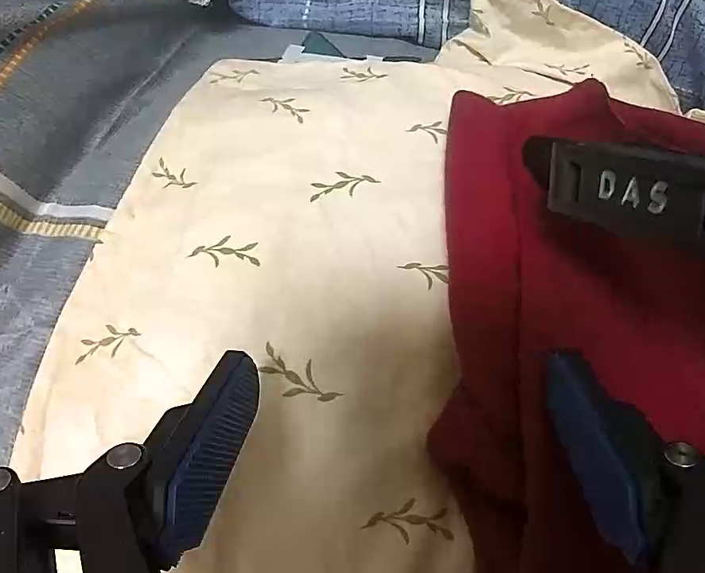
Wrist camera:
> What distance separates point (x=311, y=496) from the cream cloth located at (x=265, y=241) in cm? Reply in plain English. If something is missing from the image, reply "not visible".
I'd say 8.3 centimetres.
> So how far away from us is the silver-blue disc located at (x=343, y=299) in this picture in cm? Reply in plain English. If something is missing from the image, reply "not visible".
not visible
